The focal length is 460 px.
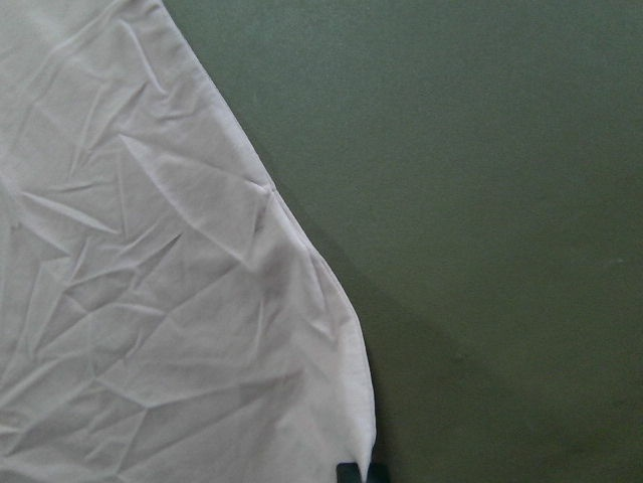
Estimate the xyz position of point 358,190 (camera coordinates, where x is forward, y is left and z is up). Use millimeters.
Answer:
(203, -15, 22)

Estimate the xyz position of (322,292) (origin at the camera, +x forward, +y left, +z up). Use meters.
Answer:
(0.198, 0.000, -0.022)

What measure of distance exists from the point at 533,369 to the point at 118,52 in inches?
9.27

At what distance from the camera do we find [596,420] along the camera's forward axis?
180mm

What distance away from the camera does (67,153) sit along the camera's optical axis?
22.1cm

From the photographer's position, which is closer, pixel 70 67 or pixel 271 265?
pixel 271 265

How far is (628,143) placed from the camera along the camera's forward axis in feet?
0.627

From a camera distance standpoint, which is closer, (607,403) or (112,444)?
(607,403)

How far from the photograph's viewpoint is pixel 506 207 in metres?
0.194

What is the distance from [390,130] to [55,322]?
17.5 centimetres

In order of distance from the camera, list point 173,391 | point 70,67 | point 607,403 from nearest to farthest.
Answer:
point 607,403
point 173,391
point 70,67

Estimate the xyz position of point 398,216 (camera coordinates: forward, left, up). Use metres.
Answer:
(0.199, -0.032, 0.010)

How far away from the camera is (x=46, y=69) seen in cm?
22.8

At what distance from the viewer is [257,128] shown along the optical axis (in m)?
0.212

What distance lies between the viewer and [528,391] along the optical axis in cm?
18.4

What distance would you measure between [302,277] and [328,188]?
0.132 feet

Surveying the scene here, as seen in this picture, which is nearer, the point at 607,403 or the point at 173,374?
the point at 607,403

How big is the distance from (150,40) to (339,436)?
0.655 ft

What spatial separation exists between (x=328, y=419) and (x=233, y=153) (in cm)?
12.2

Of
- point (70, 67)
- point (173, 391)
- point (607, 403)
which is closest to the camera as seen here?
point (607, 403)

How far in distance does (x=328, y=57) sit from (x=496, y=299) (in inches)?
5.09

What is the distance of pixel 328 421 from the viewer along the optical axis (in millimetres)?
189

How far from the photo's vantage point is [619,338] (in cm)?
18.2
